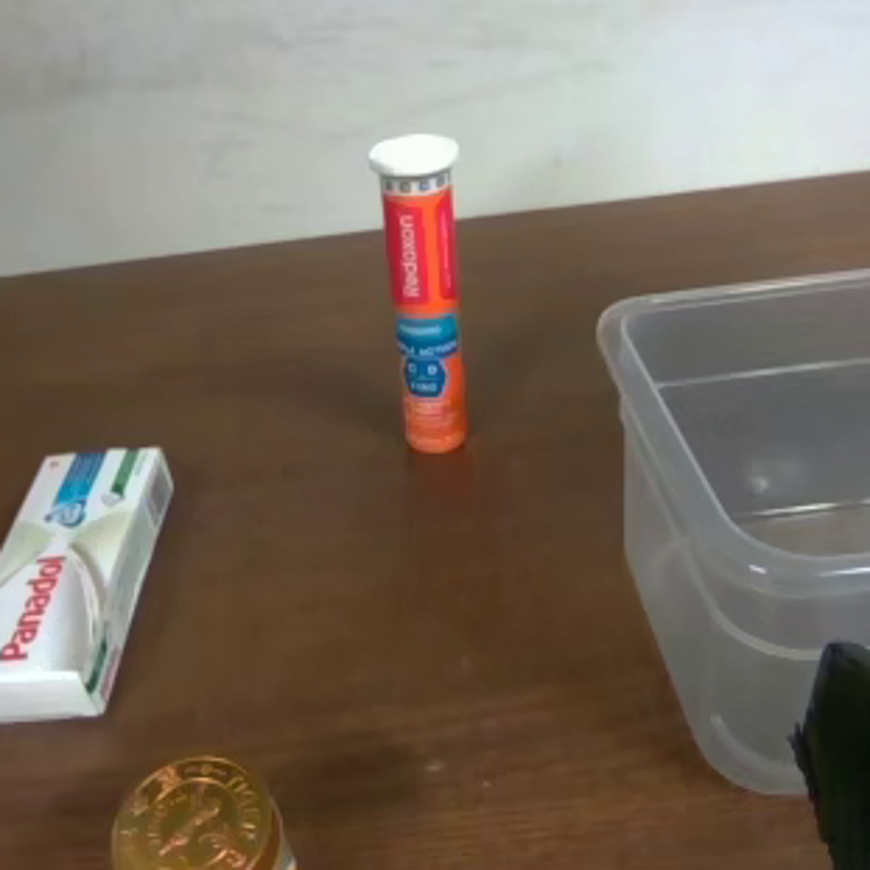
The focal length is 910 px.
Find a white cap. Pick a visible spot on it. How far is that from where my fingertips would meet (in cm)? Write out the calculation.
Where the fingertips would meet: pixel (365, 698), depth ≈ 9.5 cm
White cap: pixel (415, 155), depth ≈ 34.1 cm
Forward = object depth - fingertip depth = 34.1 - 9.5 = 24.6 cm
Right of the fingertips ≈ 1.6 cm
Down from the fingertips ≈ -11.7 cm
Total distance = √(forward² + right² + down²) = √(24.6² + 1.6² + (-11.7)²) = 27.3 cm
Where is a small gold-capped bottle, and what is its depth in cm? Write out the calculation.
Position in the image: (200, 821)
Edges: (116, 816), (281, 816)
Apparent span = 281 - 116 = 165 px
Actual span ≈ 3.9 cm
Distance from the camera = focal length × actual span / apparent span = 910 × 3.9 / 165 = 21.5 cm
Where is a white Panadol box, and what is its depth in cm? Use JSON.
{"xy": [60, 583], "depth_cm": 32.2}
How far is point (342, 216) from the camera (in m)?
0.619
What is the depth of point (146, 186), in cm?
59.9
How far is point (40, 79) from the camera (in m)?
0.561
